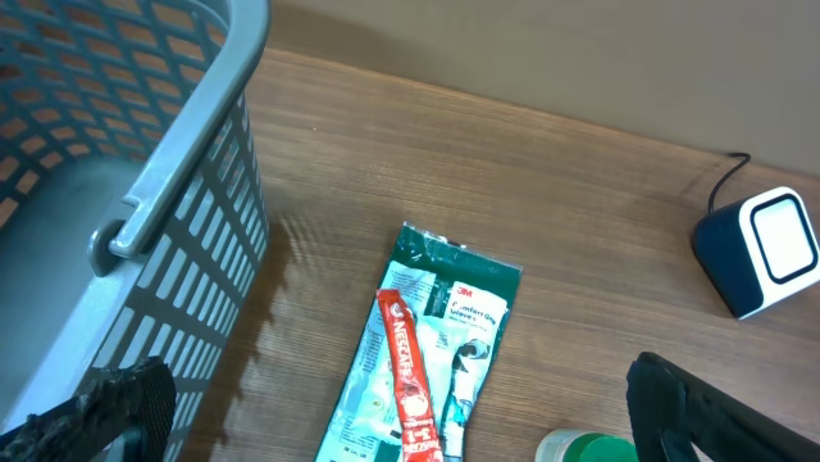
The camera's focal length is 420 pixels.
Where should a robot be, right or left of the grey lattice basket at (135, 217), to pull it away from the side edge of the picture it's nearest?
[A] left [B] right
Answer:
B
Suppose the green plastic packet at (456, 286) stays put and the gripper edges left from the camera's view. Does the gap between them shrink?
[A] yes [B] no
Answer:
B
